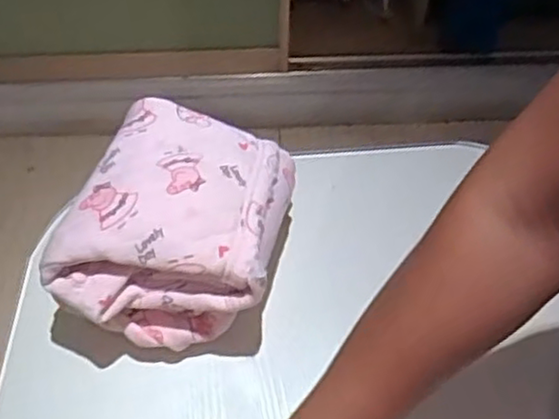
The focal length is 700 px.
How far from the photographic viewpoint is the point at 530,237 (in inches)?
13.89

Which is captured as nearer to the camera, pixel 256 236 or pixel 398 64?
pixel 256 236

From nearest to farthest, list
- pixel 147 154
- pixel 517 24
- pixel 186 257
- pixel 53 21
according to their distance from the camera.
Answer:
pixel 186 257 → pixel 147 154 → pixel 53 21 → pixel 517 24

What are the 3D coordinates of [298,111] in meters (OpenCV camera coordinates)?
(0.038, -0.203, 1.448)

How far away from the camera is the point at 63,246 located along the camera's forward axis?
20.34 inches

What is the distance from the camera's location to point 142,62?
1383 mm

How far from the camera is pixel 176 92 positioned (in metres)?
1.404

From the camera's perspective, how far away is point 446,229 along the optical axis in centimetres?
37.7

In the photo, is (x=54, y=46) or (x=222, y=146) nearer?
(x=222, y=146)

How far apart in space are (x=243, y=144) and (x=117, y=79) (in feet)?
2.924

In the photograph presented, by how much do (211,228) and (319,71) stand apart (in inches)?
37.99

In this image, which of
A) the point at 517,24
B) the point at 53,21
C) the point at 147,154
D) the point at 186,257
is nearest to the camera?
the point at 186,257

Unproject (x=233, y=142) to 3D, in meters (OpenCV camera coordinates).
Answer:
(-0.039, -0.056, 0.590)

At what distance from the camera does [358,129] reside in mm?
1472

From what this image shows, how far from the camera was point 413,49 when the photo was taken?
1468 mm

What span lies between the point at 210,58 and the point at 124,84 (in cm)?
18.2

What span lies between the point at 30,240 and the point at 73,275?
90.7cm

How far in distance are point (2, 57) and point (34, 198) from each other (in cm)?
28.4

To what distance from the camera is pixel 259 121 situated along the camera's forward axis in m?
1.461

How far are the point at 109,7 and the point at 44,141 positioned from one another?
32.8cm

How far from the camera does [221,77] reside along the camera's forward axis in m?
1.403

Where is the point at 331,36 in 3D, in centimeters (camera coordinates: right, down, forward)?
(10.8, -36.0, 146.7)

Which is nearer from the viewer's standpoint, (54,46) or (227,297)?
(227,297)
